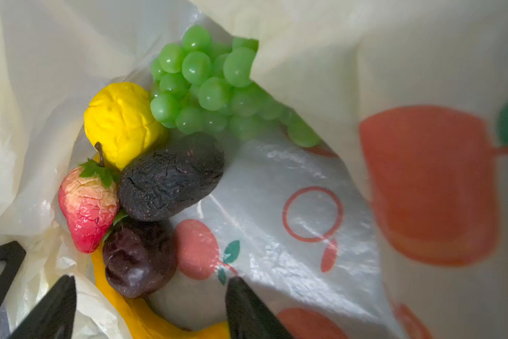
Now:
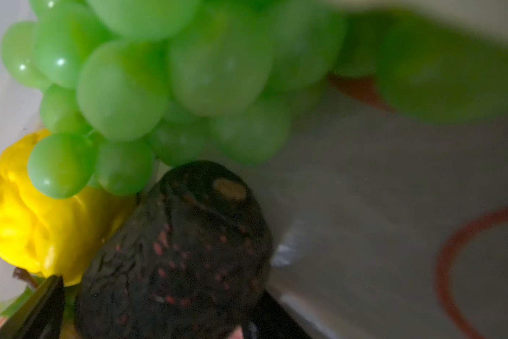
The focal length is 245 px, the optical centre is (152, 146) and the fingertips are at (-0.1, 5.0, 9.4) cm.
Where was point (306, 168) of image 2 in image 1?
[249, 159]
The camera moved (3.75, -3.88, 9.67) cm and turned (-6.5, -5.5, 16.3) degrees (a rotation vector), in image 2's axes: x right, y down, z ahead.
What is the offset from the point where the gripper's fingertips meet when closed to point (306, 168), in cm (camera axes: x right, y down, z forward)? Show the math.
Same point in image 1: (249, 159)
Lens distortion: small
Corrected for the turn = (249, 159) rotated by (6.5, 5.5, -16.3) degrees = (274, 99)
Shift in y = 99 - 168 = -69 px
Pixels from centre = 99 - 146 = -47 px
Depth = (focal length * move down - pixels from centre * move ahead) / shift = (245 * (-3.88) - (-47) * 9.67) / (-69) = (-950.6 - (-454.49)) / (-69) = -496.11 / (-69) = 7.2 cm
Right of the camera = (x - centre x) * depth / focal length = (306 - 152) * 7.2 / 245 = 4.5 cm
Down from the camera = (y - centre y) * depth / focal length = (168 - 146) * 7.2 / 245 = 0.6 cm
Offset = (right, down, depth) - fingertips = (4.5, 0.6, 7.2) - (-0.1, 5.0, 9.4) = (4.6, -4.4, -2.2) cm
Between the fingers? no
